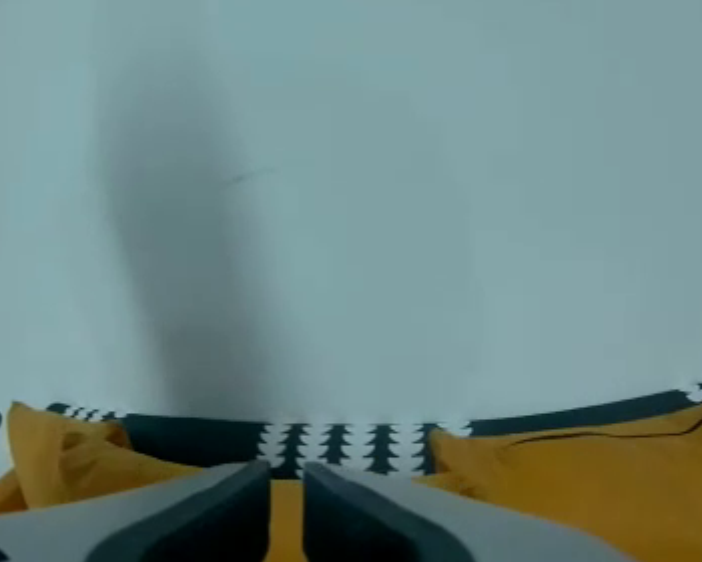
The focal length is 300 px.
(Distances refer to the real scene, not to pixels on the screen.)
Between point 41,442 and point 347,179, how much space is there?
747 mm

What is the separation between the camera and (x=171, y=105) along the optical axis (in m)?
0.347

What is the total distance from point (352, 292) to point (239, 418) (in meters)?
0.304

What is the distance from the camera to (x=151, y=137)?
36.1 cm

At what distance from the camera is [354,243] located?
0.368 m

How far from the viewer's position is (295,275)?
15.25 inches

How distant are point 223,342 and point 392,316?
0.839 ft

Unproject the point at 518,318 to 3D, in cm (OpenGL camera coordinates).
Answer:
(20.8, -4.2, -36.2)

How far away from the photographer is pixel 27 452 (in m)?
0.349

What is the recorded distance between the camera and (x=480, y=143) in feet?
1.058

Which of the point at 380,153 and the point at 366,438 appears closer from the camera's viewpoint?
the point at 380,153

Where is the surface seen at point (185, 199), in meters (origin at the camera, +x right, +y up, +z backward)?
(-0.228, 0.120, -0.379)

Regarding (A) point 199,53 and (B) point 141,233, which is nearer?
(A) point 199,53

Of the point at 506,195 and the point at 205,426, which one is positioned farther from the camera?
the point at 205,426

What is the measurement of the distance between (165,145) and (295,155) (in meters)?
0.199

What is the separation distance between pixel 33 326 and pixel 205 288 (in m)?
0.611

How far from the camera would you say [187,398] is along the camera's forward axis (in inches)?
18.57

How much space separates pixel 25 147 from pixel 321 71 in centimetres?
62.8

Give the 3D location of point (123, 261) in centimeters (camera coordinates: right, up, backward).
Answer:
(-37.9, 4.1, -41.9)

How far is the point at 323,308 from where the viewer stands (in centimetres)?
39.4

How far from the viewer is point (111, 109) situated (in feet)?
1.160
